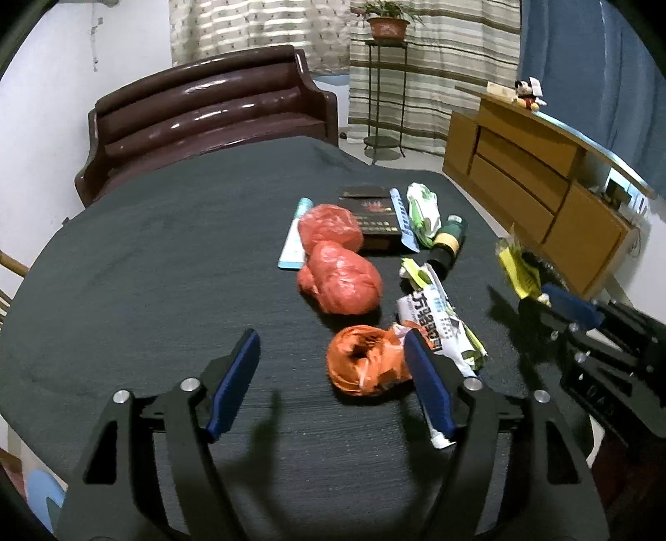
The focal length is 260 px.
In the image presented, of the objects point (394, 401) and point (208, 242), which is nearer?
point (394, 401)

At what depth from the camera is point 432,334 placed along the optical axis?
14.5 centimetres

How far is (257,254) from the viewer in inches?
8.81

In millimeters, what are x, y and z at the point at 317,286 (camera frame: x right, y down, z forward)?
(-11, 12, 170)

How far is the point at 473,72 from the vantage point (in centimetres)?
120.6

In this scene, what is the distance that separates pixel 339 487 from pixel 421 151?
220.0 cm

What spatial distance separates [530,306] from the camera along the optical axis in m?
0.13

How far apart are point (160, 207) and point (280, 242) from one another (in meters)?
0.22

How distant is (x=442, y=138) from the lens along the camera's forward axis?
1.73 m

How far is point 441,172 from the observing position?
1.62 meters

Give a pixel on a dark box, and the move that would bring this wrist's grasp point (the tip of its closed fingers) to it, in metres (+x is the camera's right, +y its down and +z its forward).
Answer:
(371, 216), offset (0.034, -0.082, 0.097)

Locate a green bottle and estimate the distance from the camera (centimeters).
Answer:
(450, 241), 20.5 centimeters

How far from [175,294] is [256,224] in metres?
0.11

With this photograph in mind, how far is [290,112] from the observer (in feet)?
5.54

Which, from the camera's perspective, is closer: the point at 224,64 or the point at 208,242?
the point at 208,242

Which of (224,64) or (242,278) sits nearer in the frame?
(242,278)

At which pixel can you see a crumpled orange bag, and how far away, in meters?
(362, 362), 0.128 meters

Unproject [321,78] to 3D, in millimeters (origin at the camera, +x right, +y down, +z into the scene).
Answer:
(-107, -1618, 1738)

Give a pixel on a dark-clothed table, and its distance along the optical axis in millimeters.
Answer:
(167,258), 224 millimeters

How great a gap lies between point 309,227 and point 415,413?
146 mm

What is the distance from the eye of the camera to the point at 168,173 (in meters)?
0.40
